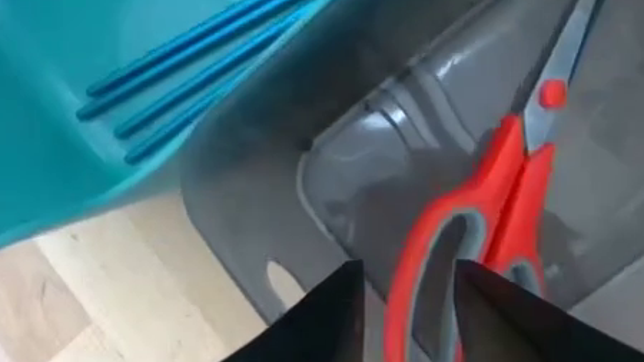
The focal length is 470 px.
- How do the spot at (345,308) and the spot at (557,36) compare, which is closer to the camera?
- The spot at (345,308)
- How do the spot at (501,322) and the spot at (521,195) compare, which is closer to the camera?
- The spot at (501,322)
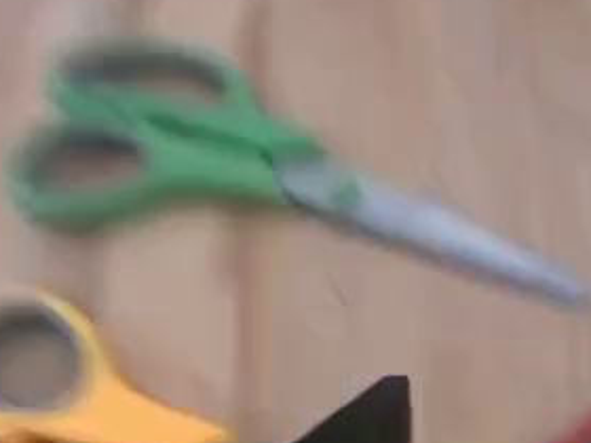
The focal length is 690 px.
- How do the spot at (146,32) and the spot at (389,155) compare, which is closer to the camera?
- The spot at (389,155)
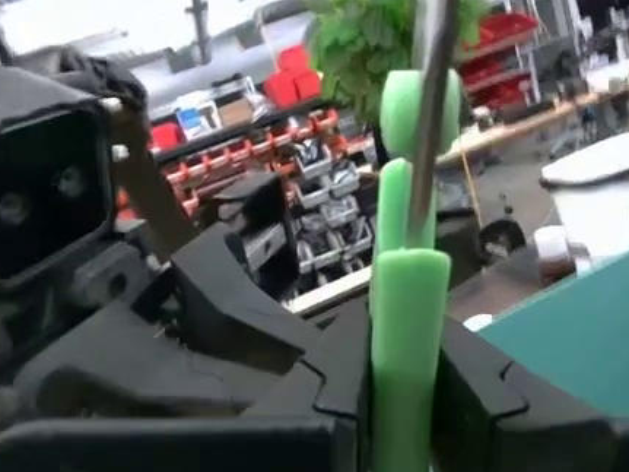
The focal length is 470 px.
- How do the spot at (111,326) and the spot at (327,126) compare, which is closer to the camera?
- The spot at (111,326)
